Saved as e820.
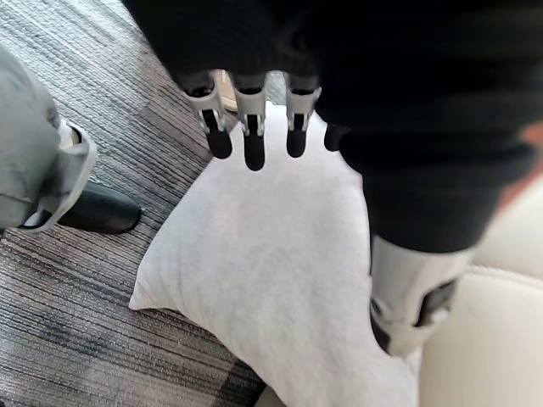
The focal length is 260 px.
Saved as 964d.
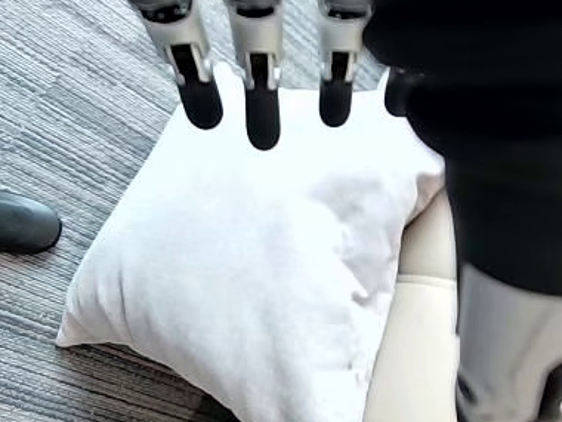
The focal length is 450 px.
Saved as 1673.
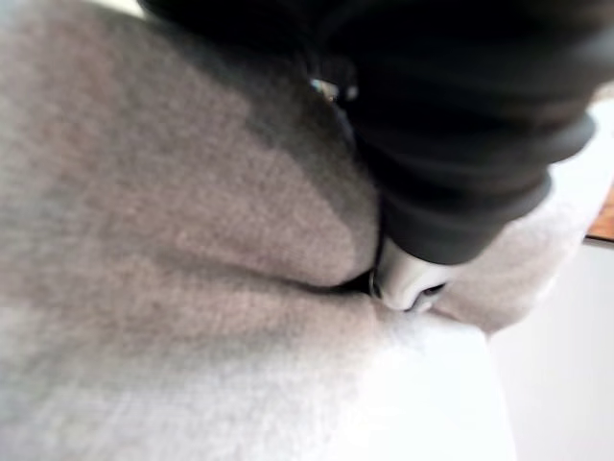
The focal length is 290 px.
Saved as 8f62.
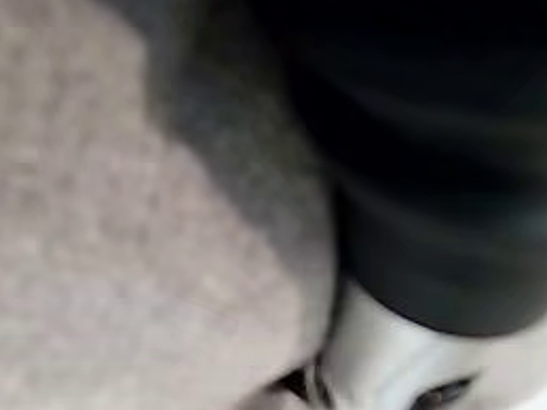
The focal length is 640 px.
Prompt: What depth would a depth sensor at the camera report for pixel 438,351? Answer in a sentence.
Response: The distance between the camera and pixel 438,351 comes out to 8.4 centimetres.

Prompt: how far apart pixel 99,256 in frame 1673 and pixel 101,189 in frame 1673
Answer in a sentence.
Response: The distance of pixel 99,256 in frame 1673 from pixel 101,189 in frame 1673 is about 1.4 centimetres.

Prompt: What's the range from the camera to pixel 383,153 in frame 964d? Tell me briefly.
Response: The depth at pixel 383,153 in frame 964d is 42.6 centimetres.

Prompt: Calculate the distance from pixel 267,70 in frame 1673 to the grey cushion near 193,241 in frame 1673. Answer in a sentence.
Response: As the crow flies, pixel 267,70 in frame 1673 to the grey cushion near 193,241 in frame 1673 is 4.3 centimetres.

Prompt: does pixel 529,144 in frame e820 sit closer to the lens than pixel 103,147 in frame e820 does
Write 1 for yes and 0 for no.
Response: 1

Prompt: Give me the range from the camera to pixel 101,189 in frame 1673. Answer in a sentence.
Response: The distance from the camera to pixel 101,189 in frame 1673 is 6.1 centimetres.

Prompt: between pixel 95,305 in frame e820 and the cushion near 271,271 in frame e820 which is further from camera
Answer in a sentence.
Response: Given pixel 95,305 in frame e820 and the cushion near 271,271 in frame e820, the farther one from the lens is pixel 95,305 in frame e820.

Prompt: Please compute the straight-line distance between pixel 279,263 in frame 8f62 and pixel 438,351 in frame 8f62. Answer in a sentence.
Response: From pixel 279,263 in frame 8f62 to pixel 438,351 in frame 8f62 it is 2.5 centimetres.

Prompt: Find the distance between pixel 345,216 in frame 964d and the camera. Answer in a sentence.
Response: The distance between the camera and pixel 345,216 in frame 964d comes out to 41.0 centimetres.

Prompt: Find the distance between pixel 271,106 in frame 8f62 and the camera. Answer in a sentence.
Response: Measured from the camera, pixel 271,106 in frame 8f62 is 7.5 centimetres away.

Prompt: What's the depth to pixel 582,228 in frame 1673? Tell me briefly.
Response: The depth at pixel 582,228 in frame 1673 is 10.1 centimetres.

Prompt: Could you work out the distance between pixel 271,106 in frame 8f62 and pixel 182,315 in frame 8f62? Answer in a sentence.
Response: In the real scene, pixel 271,106 in frame 8f62 and pixel 182,315 in frame 8f62 are separated by 2.6 centimetres, point to point.

